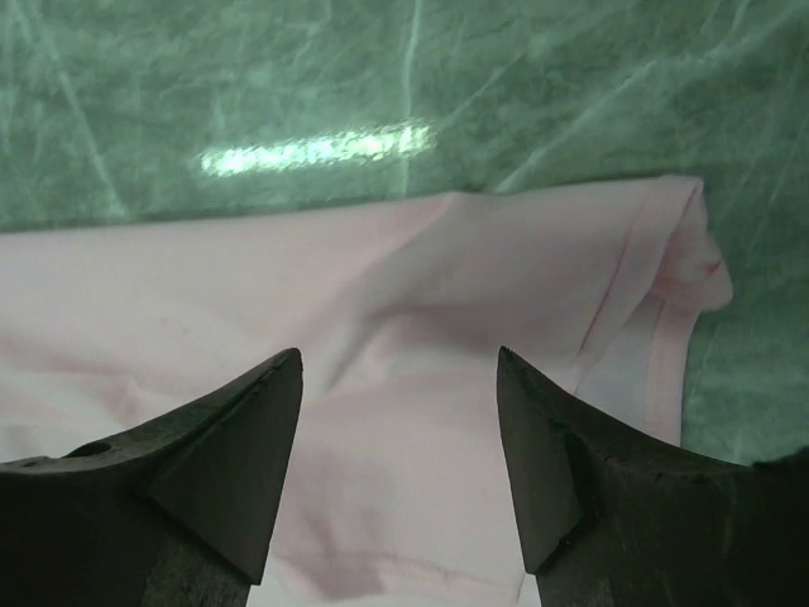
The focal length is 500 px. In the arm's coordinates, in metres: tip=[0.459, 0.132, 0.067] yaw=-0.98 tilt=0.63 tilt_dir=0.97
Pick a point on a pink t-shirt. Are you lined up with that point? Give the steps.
Pink t-shirt: at (417, 278)
Where the gripper would land, going straight down: (434, 312)
Error right in the picture ~ -0.007 m
Error up in the picture ~ 0.013 m
Picture right, in the arm's axes = (cos(yaw), sin(yaw)) = (cos(-0.98), sin(-0.98)) = (0.557, -0.830)
Picture up, in the arm's axes = (-sin(yaw), cos(yaw)) = (0.830, 0.557)
Move = error right * picture right + error up * picture up = -0.007 * (0.557, -0.830) + 0.013 * (0.830, 0.557) = (0.007, 0.013) m
Goal = tip + move = (0.459, 0.132) + (0.007, 0.013) = (0.466, 0.145) m
Distance to move = sqrt(0.007**2 + 0.013**2) = 0.015 m
Lined up (within 0.02 m)? 0.015 < 0.02, so yes
